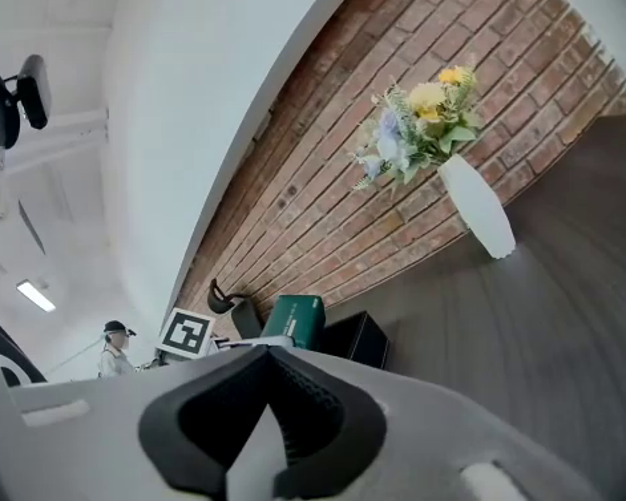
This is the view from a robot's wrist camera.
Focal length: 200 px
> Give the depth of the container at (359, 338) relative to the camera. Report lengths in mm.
In this image, the depth of the container at (359, 338) is roughly 328 mm.
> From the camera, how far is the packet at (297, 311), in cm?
In this image, the depth of the packet at (297, 311) is roughly 33.2 cm.
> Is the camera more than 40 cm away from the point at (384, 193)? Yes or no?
yes
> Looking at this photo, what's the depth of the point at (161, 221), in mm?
Seen from the camera, the point at (161, 221) lies at a depth of 965 mm.
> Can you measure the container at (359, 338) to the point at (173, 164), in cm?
Taking depth into account, the container at (359, 338) and the point at (173, 164) are 96.1 cm apart.
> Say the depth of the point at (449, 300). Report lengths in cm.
In this image, the depth of the point at (449, 300) is roughly 36.8 cm.
